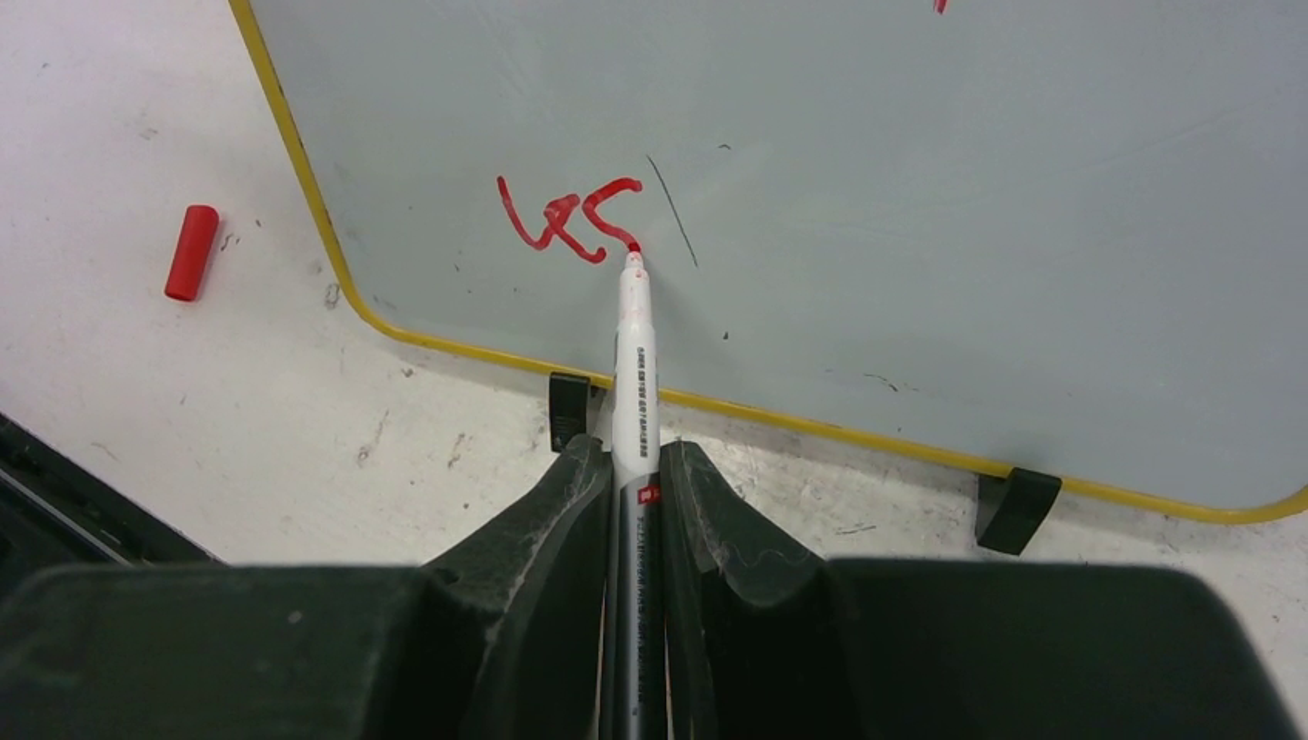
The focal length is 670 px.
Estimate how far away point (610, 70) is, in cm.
15.6
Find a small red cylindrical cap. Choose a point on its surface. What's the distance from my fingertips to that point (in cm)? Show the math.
Where the fingertips would meet: pixel (635, 451), depth ≈ 14.9 cm
Small red cylindrical cap: pixel (192, 252), depth ≈ 28.8 cm
Forward = object depth - fingertip depth = 28.8 - 14.9 = 13.9 cm
Right of the fingertips ≈ -19.6 cm
Down from the fingertips ≈ -6.9 cm
Distance = √(forward² + right² + down²) = √(13.9² + (-19.6)² + (-6.9)²) = 25.0 cm
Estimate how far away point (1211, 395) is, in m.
0.165
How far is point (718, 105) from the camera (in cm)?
15.4
